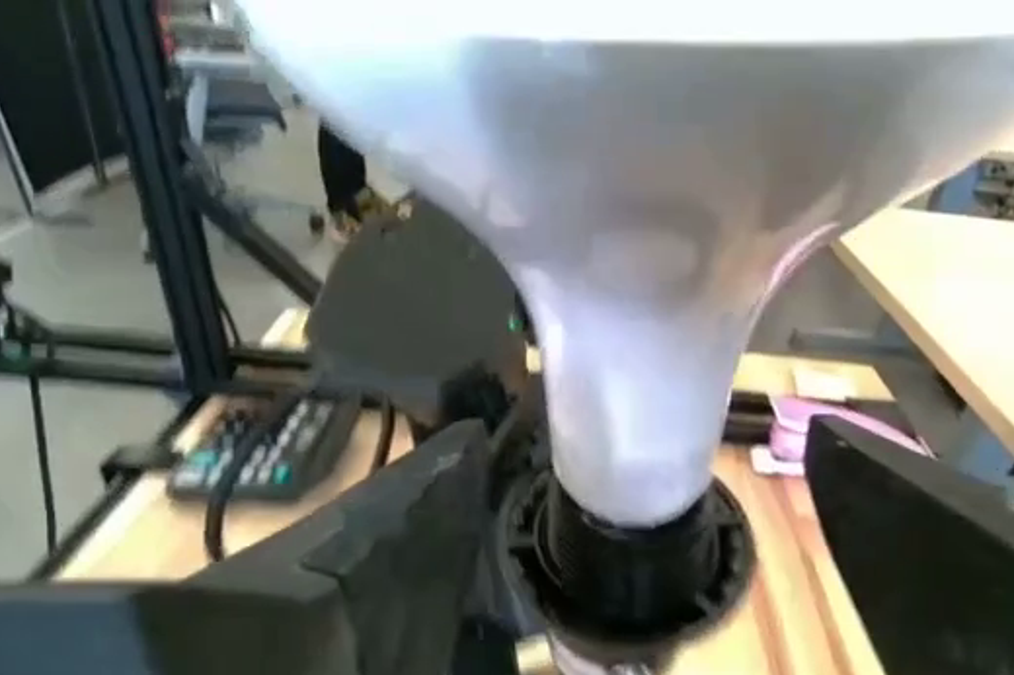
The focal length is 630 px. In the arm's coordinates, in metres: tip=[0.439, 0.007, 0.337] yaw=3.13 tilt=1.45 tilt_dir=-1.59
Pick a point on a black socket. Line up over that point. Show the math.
Black socket: pixel (623, 553)
Where the gripper would land: (649, 457)
Offset right in the image ~ 0.000 m
Offset up in the image ~ 0.008 m, ignoring height (the point only appears below the landing spot because of the viewpoint)
Image right, in the arm's axes = (cos(yaw), sin(yaw)) = (cos(3.13), sin(3.13)) = (-1.000, 0.012)
Image up, in the arm's axes = (-sin(yaw), cos(yaw)) = (-0.012, -1.000)
Move = offset right * image right + offset up * image up = 0.000 * (-1.000, 0.012) + 0.008 * (-0.012, -1.000) = (0.000, -0.008) m
Goal = tip + move = (0.439, 0.007) + (0.000, -0.008) = (0.439, -0.001) m
Distance to move = sqrt(0.000**2 + (-0.008)**2) = 0.008 m
Lined up before moving (within 0.02 m)? 0.008 < 0.02, so yes
